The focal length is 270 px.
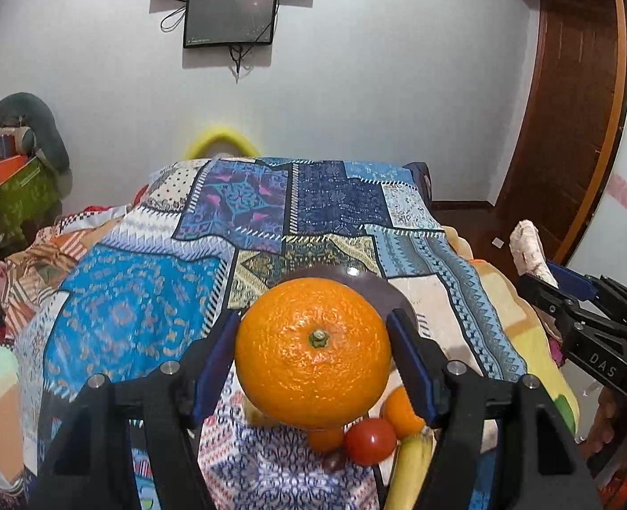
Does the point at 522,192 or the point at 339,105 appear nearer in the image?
the point at 339,105

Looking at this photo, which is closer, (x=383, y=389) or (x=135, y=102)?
(x=383, y=389)

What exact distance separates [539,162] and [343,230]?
1984mm

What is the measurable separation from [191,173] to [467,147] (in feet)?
6.086

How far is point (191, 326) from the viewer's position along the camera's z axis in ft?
0.994

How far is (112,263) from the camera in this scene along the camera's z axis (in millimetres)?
334

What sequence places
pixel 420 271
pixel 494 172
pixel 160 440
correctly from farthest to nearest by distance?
pixel 494 172 > pixel 420 271 > pixel 160 440

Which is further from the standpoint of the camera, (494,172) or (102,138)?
(494,172)

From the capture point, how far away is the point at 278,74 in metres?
1.083

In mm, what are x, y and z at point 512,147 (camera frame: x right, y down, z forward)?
(1610, -842, 1643)

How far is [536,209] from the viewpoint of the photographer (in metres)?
1.539

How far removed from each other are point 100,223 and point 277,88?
3.232 feet

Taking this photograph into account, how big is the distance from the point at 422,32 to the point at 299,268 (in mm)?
1526

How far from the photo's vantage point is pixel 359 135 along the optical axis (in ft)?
4.591

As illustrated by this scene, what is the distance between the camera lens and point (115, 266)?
13.01 inches

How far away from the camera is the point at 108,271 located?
12.50 inches

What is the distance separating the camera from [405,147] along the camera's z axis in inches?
59.73

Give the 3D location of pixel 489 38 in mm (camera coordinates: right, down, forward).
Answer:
(1179, -1424, 1089)

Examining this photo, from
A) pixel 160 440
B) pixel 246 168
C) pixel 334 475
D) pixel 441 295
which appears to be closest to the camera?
pixel 160 440

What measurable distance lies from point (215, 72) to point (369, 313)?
1.325 m

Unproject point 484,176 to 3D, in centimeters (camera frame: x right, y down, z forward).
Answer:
(140.3, -62.4, 185.2)

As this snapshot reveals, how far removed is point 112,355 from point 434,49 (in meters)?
1.824

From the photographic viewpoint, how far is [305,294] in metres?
0.107
